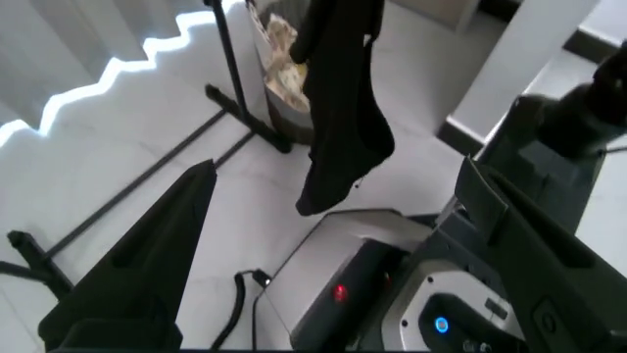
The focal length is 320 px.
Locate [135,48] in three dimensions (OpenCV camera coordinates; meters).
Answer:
(-0.637, -0.472, 1.139)

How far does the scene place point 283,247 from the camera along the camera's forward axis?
3.017 ft

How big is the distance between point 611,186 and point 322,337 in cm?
108.3

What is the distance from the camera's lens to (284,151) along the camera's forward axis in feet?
3.464

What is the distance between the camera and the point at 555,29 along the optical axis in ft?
2.238

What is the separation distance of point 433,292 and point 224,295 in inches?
24.84

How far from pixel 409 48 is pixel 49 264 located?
1441 mm

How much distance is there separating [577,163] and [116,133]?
1217 millimetres

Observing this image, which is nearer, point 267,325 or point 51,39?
point 267,325

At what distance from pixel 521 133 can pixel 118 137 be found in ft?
3.713

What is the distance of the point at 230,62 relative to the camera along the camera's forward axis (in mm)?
877

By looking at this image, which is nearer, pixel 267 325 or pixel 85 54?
pixel 267 325

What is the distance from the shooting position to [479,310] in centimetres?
37.1

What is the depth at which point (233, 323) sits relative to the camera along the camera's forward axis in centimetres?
80.8

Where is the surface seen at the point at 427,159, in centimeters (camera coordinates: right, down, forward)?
(39.1, -6.6, 107.2)

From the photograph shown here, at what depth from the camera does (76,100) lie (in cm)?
110.4

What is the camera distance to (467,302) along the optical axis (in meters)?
0.373

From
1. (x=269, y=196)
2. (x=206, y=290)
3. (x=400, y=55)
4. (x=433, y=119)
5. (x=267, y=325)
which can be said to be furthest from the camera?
(x=400, y=55)

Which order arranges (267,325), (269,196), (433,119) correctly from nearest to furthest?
(267,325) → (269,196) → (433,119)

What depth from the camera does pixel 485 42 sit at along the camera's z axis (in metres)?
1.354

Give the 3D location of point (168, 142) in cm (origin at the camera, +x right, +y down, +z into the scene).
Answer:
(-48.1, -12.2, 106.8)

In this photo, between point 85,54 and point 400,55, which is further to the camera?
point 400,55

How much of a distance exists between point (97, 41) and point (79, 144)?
35.6cm
